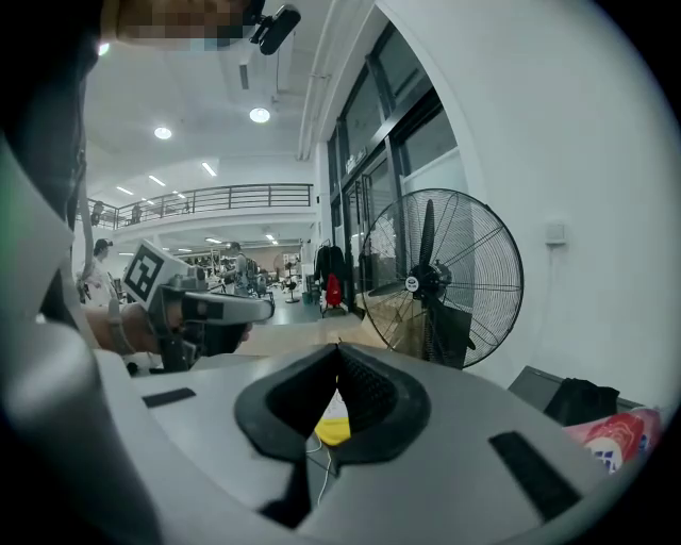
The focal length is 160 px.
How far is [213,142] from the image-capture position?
3.11 metres

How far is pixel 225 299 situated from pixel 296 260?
4860 millimetres

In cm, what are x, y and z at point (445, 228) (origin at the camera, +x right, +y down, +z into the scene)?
(41.7, -15.3, 56.0)

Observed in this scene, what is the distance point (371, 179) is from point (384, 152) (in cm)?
49.5

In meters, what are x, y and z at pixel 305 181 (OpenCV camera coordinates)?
(-1.063, -2.675, 4.616)

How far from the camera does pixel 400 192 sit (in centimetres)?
156.7

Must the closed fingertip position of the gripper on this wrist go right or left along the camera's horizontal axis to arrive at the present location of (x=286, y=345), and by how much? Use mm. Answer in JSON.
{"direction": "left", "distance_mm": 752}

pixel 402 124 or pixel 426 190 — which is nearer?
pixel 426 190

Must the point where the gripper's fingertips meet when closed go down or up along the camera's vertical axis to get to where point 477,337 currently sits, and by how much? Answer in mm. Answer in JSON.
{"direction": "down", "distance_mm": 206}

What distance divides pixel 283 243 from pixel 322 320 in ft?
10.13

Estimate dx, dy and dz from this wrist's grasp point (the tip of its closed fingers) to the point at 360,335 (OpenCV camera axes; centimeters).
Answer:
(18.4, 55.1, 123.0)

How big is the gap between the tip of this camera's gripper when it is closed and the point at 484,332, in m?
0.64

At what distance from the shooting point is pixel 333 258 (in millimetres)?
3112

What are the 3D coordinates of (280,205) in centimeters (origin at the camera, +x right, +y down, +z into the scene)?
(-178.2, -182.9, 447.3)

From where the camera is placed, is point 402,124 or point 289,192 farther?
point 289,192

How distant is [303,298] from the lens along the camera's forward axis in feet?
13.31

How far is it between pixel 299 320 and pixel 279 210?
327.9cm

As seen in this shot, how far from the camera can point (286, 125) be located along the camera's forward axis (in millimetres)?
3330

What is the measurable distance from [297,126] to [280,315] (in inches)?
193.03

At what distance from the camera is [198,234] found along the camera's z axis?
4.12 m

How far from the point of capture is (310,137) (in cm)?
380.6

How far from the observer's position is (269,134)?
3.53 meters

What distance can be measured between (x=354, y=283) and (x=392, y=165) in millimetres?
2060

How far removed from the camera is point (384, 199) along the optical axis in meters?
1.94

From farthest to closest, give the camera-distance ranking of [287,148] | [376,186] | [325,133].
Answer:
[287,148] > [325,133] > [376,186]

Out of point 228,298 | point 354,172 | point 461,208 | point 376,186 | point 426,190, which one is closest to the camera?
point 228,298

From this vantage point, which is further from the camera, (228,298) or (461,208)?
(461,208)
